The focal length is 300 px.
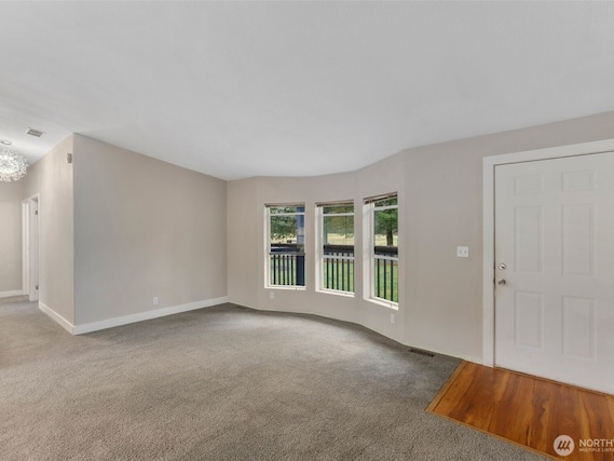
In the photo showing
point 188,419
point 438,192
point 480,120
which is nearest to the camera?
point 188,419

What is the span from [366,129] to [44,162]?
5569 millimetres

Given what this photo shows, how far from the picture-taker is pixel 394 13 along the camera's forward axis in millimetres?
1673

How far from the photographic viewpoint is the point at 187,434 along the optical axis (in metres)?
2.01

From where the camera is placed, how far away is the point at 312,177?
4.98 meters

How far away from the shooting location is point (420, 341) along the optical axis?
345 cm

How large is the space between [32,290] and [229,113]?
6022 mm

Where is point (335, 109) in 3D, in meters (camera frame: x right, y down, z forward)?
(0.26, -1.13, 2.80)

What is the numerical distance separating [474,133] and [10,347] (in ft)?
19.0

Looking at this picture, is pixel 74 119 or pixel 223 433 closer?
pixel 223 433

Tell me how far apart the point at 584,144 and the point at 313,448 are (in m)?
3.24

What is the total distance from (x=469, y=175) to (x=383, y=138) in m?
0.98

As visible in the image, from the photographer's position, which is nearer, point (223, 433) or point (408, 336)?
point (223, 433)

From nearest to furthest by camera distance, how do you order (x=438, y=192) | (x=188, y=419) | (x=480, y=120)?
(x=188, y=419) → (x=480, y=120) → (x=438, y=192)

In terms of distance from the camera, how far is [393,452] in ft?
6.00

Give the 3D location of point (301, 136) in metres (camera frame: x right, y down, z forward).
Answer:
(-0.06, -1.09, 3.47)

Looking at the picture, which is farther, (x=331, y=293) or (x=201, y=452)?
(x=331, y=293)

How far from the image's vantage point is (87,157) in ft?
13.7

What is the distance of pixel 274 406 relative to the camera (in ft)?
7.65

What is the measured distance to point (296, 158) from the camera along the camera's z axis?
419cm

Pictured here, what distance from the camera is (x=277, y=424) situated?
211cm

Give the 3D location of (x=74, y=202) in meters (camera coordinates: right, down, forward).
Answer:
(-3.13, -0.38, 4.05)

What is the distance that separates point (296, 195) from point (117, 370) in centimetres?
337
